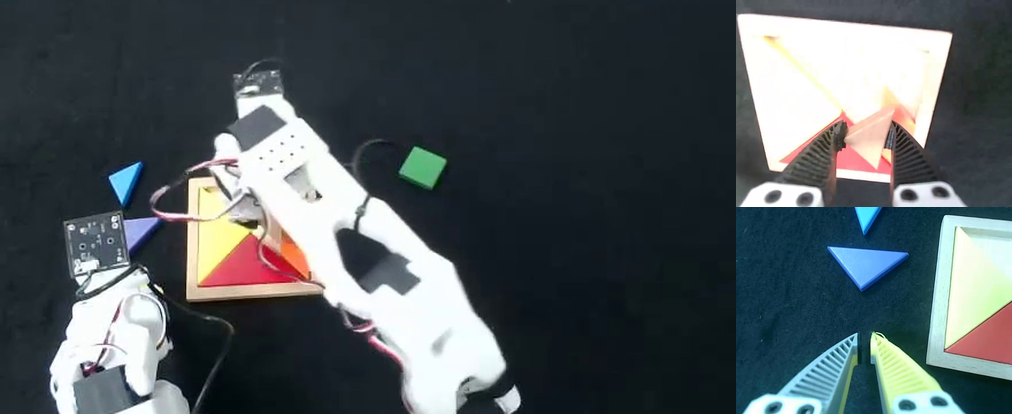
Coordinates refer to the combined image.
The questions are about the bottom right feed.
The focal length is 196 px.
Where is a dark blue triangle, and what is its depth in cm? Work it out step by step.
Position in the image: (867, 265)
Opposite edges: (865, 289), (868, 249)
Apparent span = sqrt((868 - 865)**2 + (289 - 249)**2) = 40 px
Actual span ~ 3.2 cm
Depth = focal length * actual span / apparent span = 196 * 3.2 / 40 = 15.7 cm
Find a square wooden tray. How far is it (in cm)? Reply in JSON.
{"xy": [937, 315], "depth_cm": 14.4}
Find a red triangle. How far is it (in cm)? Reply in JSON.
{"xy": [990, 336], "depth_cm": 13.7}
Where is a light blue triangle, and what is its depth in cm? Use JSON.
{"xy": [866, 216], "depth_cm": 16.4}
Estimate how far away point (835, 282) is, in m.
0.160
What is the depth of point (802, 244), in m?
0.171
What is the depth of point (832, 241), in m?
0.169
